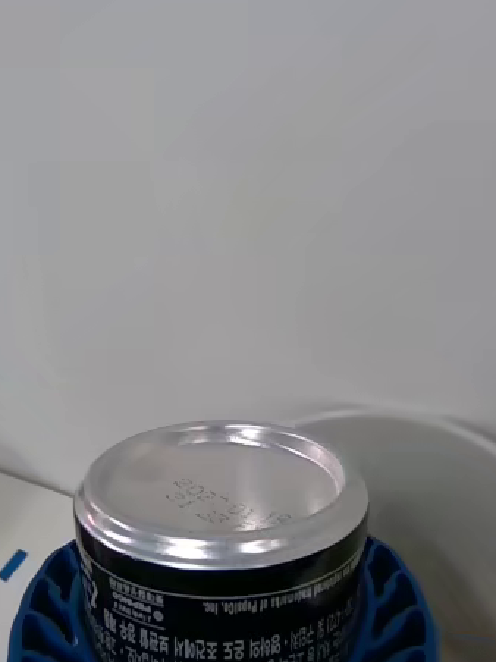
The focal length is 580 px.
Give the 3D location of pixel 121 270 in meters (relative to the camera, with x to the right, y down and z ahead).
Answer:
(-0.086, -0.040, 0.389)

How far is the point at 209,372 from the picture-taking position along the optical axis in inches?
16.00

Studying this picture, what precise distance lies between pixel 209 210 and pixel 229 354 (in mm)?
102

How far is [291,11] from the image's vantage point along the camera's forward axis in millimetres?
252

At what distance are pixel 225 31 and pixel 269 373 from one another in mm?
201

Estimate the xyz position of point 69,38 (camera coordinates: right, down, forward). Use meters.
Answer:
(-0.095, -0.156, 0.307)

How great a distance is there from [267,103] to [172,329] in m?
0.172

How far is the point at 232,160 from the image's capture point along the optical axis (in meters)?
0.304

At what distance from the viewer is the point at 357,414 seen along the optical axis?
13.76 inches

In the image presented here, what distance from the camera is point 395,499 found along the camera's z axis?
1.204 ft

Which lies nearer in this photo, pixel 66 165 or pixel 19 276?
pixel 66 165

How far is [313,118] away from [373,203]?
0.049 m

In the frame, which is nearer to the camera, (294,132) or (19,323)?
(294,132)

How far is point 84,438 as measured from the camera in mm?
548

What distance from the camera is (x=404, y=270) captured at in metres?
0.292

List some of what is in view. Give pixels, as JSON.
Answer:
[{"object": "can", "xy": [220, 584]}]

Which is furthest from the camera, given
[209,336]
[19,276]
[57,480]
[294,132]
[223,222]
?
[57,480]

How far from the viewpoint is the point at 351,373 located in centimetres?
34.6
